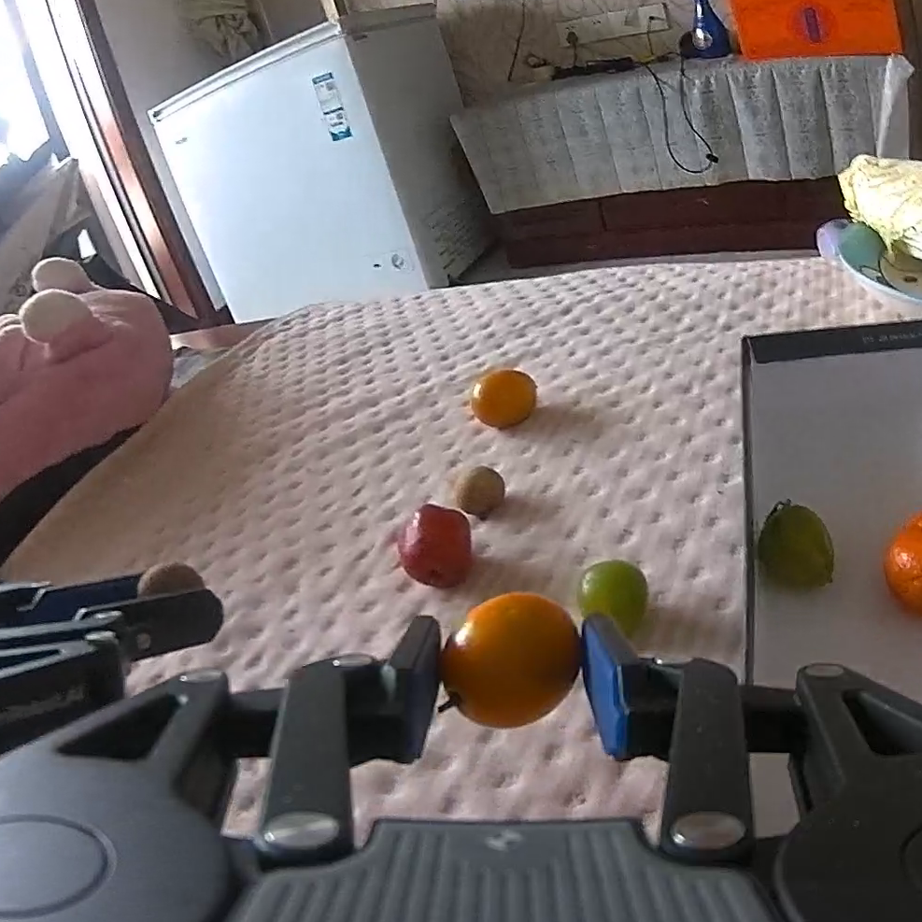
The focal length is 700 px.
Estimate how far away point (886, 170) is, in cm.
39.8
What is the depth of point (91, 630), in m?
0.158
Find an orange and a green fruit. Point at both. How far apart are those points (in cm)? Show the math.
Orange: pixel (508, 664), depth ≈ 13.3 cm
Green fruit: pixel (794, 550), depth ≈ 23.5 cm
Difference in the image plane ≈ 10.4 cm
Depth difference = 23.5 - 13.3 = 10.2 cm
Total distance = √(difference in the image plane² + depth difference²) = √(10.4² + 10.2²) = 14.6 cm
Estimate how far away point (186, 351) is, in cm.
72.9
